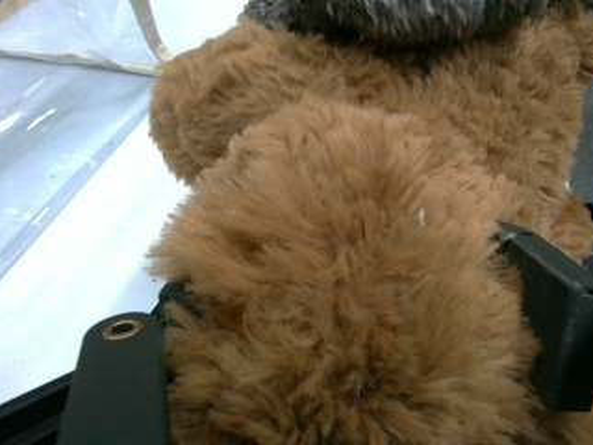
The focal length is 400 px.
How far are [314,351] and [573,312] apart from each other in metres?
0.046

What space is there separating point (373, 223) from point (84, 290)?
0.188 metres

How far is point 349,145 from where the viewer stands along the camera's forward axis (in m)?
0.086

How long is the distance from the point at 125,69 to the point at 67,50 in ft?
0.217

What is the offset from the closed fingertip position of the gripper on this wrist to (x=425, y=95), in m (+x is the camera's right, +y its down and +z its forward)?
(0.021, -0.047, 0.011)

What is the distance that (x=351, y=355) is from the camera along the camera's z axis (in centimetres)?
7.0

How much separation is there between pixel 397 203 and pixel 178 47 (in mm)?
339

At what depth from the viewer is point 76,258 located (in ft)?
0.754

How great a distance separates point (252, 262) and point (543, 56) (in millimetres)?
133

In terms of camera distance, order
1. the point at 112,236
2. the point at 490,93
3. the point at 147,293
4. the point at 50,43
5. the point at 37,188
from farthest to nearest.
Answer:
the point at 50,43 > the point at 37,188 > the point at 112,236 > the point at 147,293 > the point at 490,93

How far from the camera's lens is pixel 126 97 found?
1.044 ft

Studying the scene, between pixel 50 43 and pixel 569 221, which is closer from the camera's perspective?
pixel 569 221

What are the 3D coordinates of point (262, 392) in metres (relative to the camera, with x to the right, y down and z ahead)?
(-0.006, 0.029, 0.070)

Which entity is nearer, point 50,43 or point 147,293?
point 147,293

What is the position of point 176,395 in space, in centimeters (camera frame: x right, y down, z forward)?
(-2.0, 2.9, 7.0)

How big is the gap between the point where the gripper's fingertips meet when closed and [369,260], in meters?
0.037

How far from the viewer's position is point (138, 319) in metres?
0.072

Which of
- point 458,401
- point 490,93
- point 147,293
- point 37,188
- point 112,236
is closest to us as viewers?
point 458,401

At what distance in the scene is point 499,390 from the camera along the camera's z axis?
0.071m

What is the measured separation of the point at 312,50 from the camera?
5.28 inches

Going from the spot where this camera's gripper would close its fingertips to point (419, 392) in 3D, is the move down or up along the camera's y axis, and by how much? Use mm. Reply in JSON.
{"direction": "down", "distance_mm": 22}

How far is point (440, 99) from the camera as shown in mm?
122

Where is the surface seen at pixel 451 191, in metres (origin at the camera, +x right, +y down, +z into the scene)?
(0.035, -0.007, 0.087)

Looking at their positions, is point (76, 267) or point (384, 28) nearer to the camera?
point (384, 28)

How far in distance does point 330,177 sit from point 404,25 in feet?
0.262

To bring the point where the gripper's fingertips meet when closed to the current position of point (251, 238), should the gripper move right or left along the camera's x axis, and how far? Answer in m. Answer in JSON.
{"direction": "left", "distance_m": 0.028}

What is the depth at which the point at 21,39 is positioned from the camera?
1.237 ft
